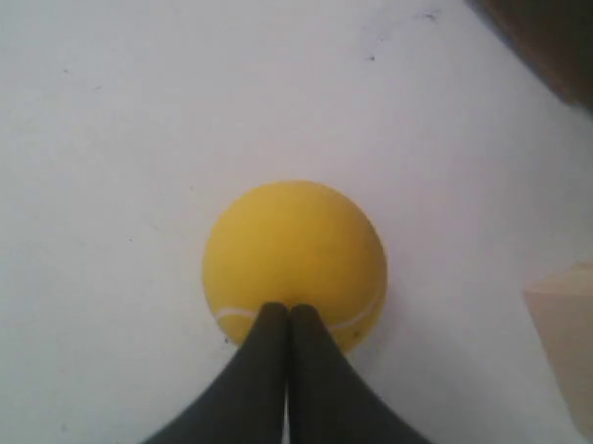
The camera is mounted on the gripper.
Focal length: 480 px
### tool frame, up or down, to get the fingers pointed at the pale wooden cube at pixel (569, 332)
down

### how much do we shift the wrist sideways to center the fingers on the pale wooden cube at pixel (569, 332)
4.1 in right

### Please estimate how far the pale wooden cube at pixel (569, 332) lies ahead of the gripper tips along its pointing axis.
1.9 in

